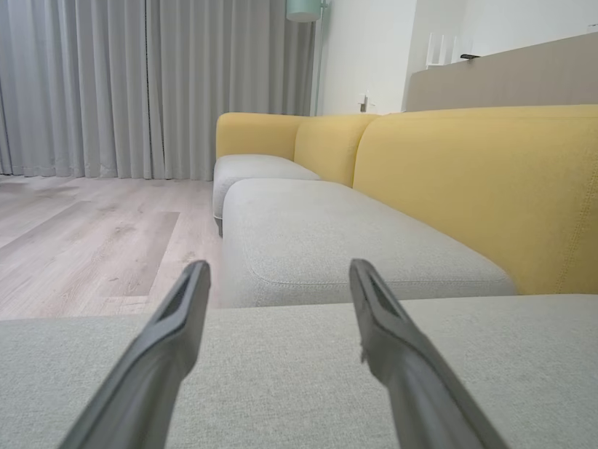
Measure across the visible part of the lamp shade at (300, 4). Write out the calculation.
Actual span ≈ 28.7 cm
Edges: (286, 4), (321, 4)
Span in the image = 321 - 286 = 35 px
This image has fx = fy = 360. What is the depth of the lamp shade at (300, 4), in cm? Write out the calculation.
Depth = focal length · actual span / span in the image = 360 · 28.7 / 35 = 295.2 cm
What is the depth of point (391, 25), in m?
1.927
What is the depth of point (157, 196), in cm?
274.0
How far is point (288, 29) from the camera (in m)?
3.344
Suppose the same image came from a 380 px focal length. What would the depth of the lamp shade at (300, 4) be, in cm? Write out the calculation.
Depth = focal length · actual span / span in the image = 380 · 28.7 / 35 = 311.6 cm
